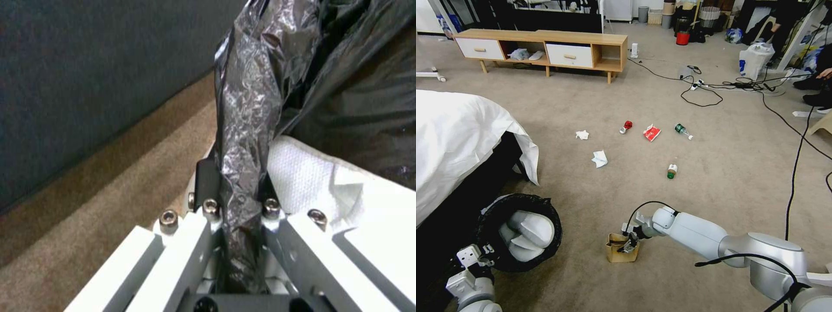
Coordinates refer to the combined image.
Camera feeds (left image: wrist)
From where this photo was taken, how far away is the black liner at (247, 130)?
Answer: 100mm.
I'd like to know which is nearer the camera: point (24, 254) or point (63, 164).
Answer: Point (63, 164).
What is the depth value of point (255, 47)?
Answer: 104mm.
